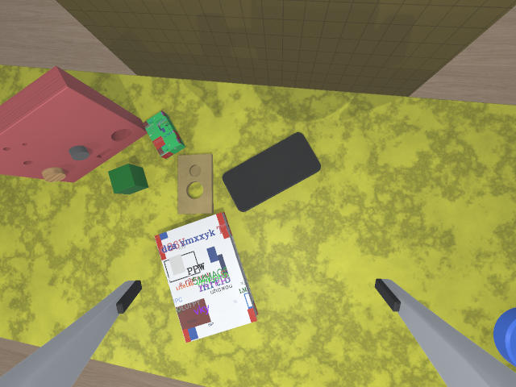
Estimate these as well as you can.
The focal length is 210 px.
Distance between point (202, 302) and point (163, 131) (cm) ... 29.6
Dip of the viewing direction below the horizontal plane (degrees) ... 83
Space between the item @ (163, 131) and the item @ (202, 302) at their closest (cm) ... 12.6
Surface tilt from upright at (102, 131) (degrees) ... 0
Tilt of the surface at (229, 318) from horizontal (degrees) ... 0
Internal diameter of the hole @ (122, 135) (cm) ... 3.3
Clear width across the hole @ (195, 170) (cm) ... 2.1
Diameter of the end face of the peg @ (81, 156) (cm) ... 2.3
